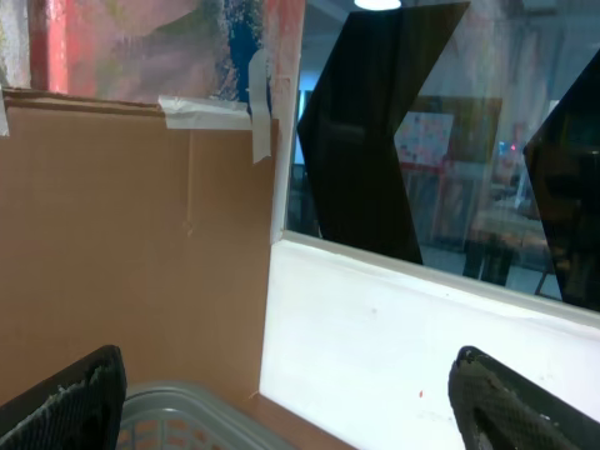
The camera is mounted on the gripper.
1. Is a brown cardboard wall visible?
yes
